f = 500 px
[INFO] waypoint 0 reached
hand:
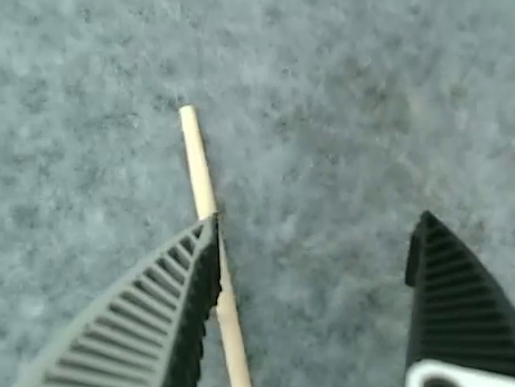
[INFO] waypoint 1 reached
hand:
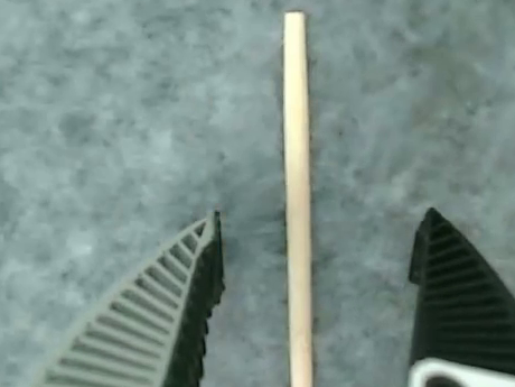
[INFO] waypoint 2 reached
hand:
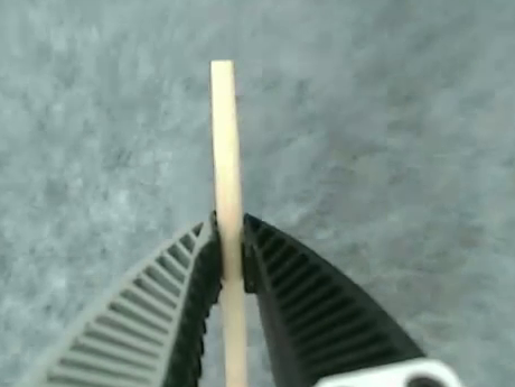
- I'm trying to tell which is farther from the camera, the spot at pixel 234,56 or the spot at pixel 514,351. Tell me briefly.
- It's the spot at pixel 514,351.
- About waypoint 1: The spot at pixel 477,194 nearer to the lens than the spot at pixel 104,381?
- no
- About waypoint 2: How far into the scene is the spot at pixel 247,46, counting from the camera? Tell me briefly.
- 16.3cm.
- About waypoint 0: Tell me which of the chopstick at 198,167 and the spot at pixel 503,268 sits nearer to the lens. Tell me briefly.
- Should be the chopstick at 198,167.
